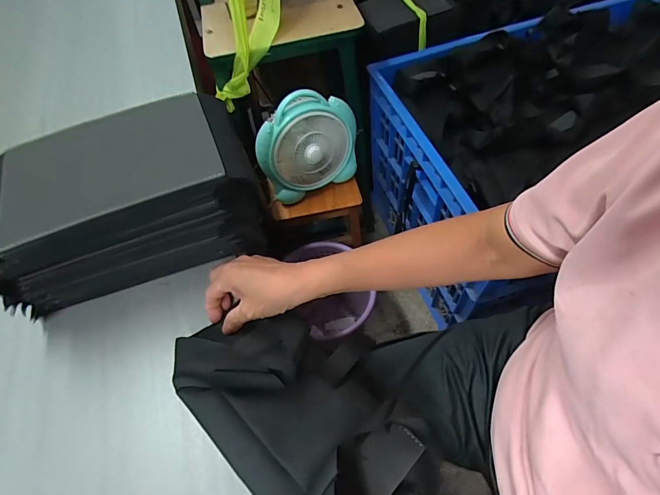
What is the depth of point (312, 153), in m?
0.840
